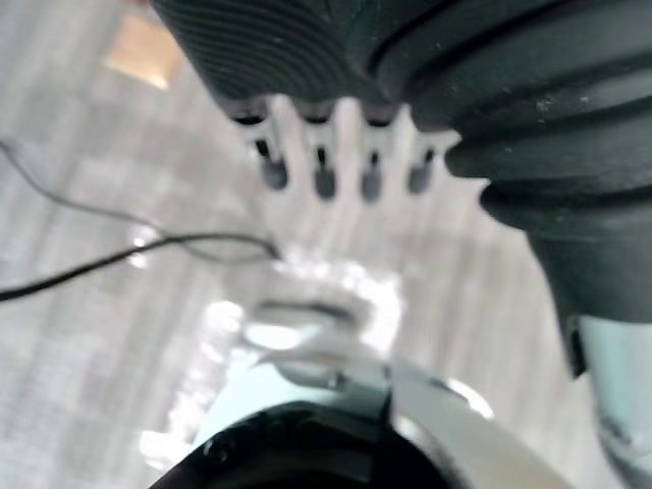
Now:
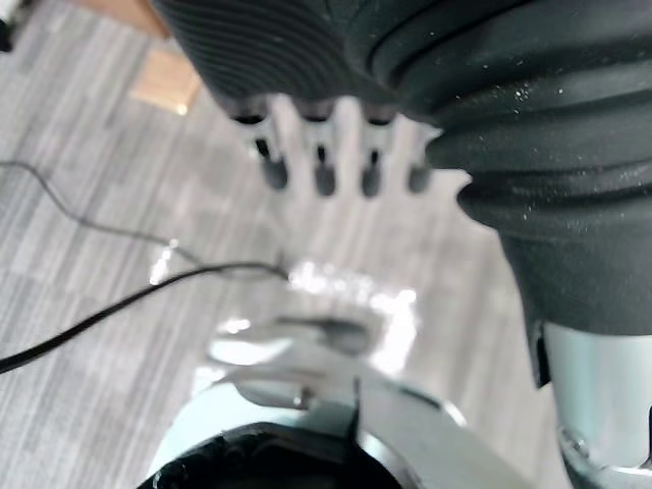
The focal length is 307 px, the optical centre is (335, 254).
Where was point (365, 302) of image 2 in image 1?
[351, 289]
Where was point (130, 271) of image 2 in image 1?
[109, 252]
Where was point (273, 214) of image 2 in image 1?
[260, 197]
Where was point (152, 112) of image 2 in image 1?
[128, 83]
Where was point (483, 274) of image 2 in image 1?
[463, 262]
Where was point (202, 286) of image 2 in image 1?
[185, 270]
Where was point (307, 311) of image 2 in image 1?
[295, 296]
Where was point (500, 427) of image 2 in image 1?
hidden
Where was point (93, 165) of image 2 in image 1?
[61, 138]
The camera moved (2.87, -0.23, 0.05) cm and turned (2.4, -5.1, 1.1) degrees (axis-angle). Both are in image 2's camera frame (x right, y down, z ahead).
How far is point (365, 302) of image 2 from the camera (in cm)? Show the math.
Same point in image 1: (351, 289)
Lens distortion: small
Corrected for the turn = (351, 289) rotated by (-2.4, 5.1, -1.1) degrees = (380, 302)
Disparity in x = 380 - 365 = 15 px
Pixels from centre = 380 - 335 = 45 px
Depth = (focal length * move right - pixels from centre * move ahead) / disparity = (307 * 2.87 - 45 * 0.05) / 15 = (881.09 - 2.25) / 15 = 878.84 / 15 = 58.6 cm
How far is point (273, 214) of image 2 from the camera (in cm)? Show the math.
Same point in image 1: (260, 197)
Lens distortion: small
Corrected for the turn = (260, 197) rotated by (-2.4, 5.1, -1.1) degrees = (288, 212)
Disparity in x = 288 - 273 = 15 px
Pixels from centre = 288 - 335 = -47 px
Depth = (focal length * move right - pixels from centre * move ahead) / disparity = (307 * 2.87 - (-47) * 0.05) / 15 = (881.09 - (-2.35)) / 15 = 883.44 / 15 = 58.9 cm
